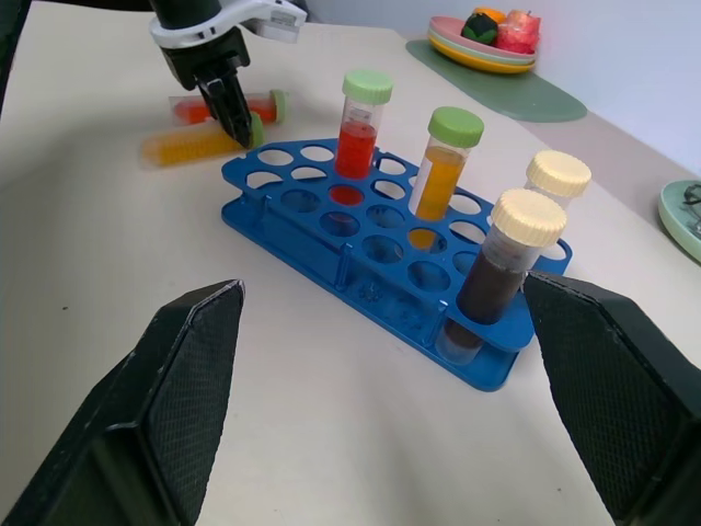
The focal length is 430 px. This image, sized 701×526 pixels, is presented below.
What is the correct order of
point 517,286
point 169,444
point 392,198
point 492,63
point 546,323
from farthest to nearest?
point 492,63 → point 392,198 → point 517,286 → point 546,323 → point 169,444

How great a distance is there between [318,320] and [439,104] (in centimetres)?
42.2

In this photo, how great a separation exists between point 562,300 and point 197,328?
7.0cm

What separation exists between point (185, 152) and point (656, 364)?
39.3 cm

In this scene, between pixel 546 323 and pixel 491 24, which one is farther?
pixel 491 24

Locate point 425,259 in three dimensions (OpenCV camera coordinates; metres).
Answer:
(0.051, -0.002, 0.272)

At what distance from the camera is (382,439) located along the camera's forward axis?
237mm

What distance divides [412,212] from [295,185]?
86mm

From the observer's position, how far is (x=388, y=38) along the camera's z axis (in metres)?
0.78

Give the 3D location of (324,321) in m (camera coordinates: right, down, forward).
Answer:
(-0.013, 0.040, 0.294)

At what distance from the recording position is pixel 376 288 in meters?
0.28

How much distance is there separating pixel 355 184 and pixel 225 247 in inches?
4.32

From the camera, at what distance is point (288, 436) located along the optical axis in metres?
0.23

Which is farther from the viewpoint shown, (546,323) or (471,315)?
(471,315)

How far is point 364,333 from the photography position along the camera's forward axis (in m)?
0.29

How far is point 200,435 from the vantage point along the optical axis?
73 millimetres

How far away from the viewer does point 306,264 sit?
0.31 m

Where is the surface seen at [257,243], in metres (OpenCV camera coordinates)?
(-0.066, -0.014, 0.331)

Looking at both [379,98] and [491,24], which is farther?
[491,24]

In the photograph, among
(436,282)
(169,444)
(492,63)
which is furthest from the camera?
(492,63)

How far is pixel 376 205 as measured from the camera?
1.018 feet

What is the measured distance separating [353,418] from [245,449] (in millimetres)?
61

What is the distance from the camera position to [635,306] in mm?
75
